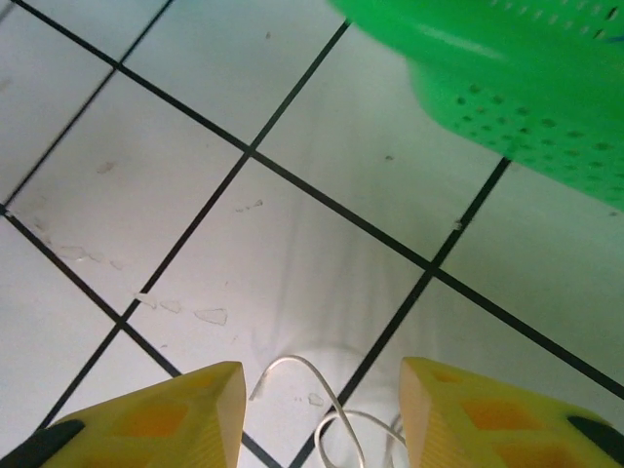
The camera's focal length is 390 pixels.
Pixel [577, 181] is at a depth of 137 millimetres.
Pixel [355, 359] has a depth from the camera of 154 millimetres.
Measured from the camera, the farther of pixel [110, 37] and pixel [423, 140] is pixel [110, 37].
The picture puts pixel [118, 256] at a depth of 186 millimetres.
Along the camera's viewing axis, pixel [466, 178] is 162 millimetres out.
The range from the camera to pixel [106, 265] is 186 millimetres.
